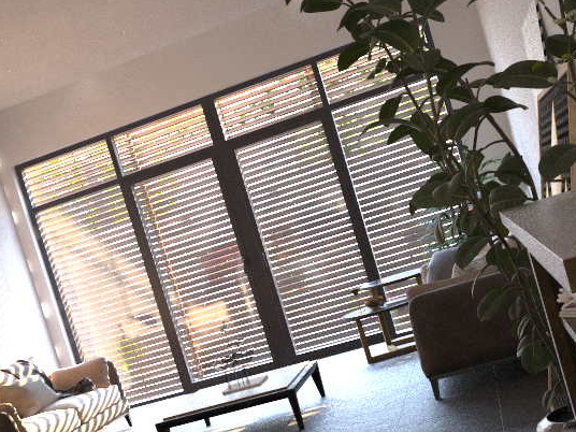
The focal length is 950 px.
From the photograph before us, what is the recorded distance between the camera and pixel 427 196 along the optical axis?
10.4 feet

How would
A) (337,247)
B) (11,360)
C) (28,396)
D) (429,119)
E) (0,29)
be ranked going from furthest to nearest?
(337,247) > (11,360) > (28,396) > (0,29) > (429,119)

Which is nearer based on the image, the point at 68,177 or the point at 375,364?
the point at 375,364

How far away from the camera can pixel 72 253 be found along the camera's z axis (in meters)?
10.3

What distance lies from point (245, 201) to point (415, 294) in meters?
3.84

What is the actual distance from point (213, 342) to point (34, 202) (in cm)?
251

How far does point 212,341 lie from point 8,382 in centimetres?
256

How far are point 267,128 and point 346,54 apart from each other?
19.1ft

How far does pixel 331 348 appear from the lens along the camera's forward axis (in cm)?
975

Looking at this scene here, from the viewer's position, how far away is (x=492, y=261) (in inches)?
134

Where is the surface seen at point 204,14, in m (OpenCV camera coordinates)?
(-0.76, -1.80, 8.82)

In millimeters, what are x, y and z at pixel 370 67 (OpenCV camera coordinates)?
(789, -1438, 9682)

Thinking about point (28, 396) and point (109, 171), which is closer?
point (28, 396)

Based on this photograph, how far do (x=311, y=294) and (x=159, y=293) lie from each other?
5.30ft

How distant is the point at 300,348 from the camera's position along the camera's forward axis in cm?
989

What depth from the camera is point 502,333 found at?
6053mm

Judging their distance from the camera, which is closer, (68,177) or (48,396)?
(48,396)

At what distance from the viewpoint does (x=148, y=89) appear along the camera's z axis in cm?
990

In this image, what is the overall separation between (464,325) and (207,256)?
4402 mm

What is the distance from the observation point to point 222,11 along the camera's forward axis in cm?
892

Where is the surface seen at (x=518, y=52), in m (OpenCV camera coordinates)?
(1.44, -1.02, 6.36)

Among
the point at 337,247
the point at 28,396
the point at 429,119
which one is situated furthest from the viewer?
the point at 337,247

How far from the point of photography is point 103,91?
9986 mm
